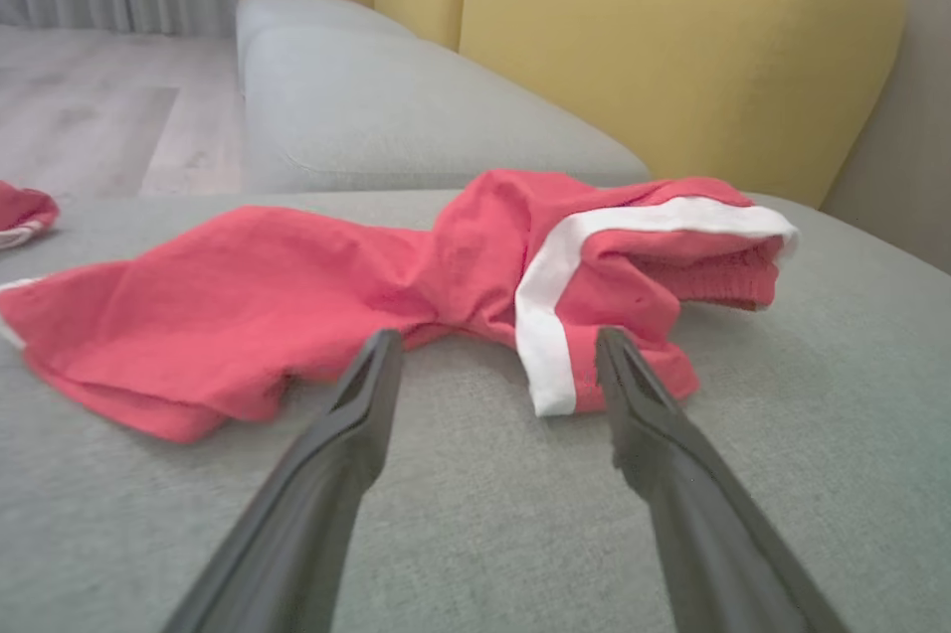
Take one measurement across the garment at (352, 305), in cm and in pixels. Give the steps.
Physical span ~ 35.7 cm
Opposite edges: (2, 331), (776, 274)
Apparent span = sqrt((776 - 2)**2 + (331 - 274)**2) = 776 px
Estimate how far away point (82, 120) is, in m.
1.477
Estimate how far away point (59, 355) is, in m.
0.187
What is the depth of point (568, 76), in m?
1.006
